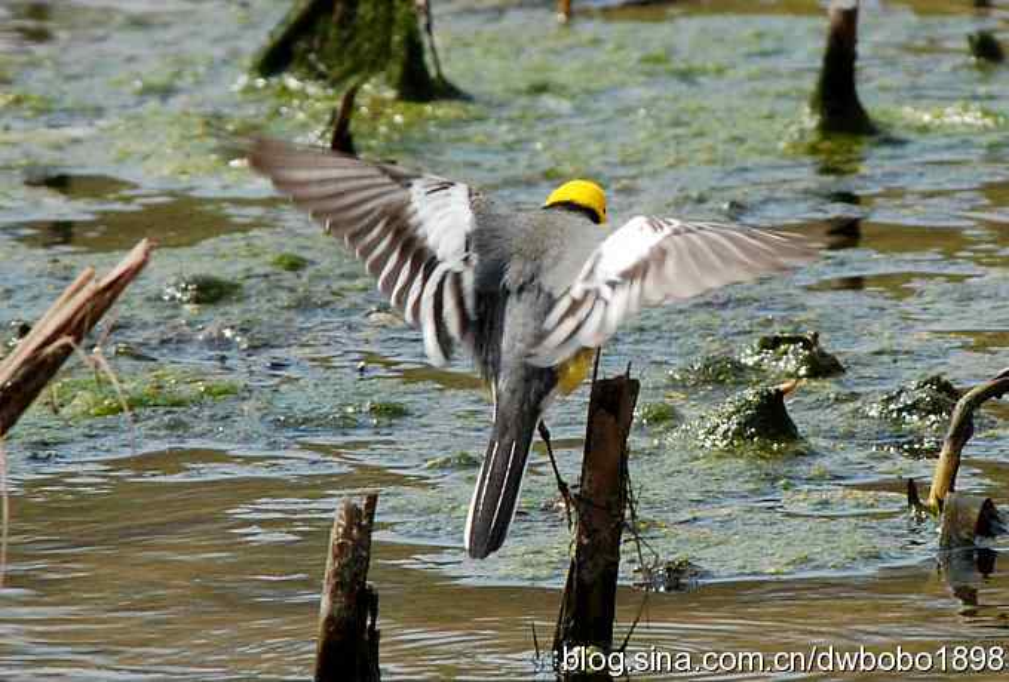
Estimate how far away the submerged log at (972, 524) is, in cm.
1254.7
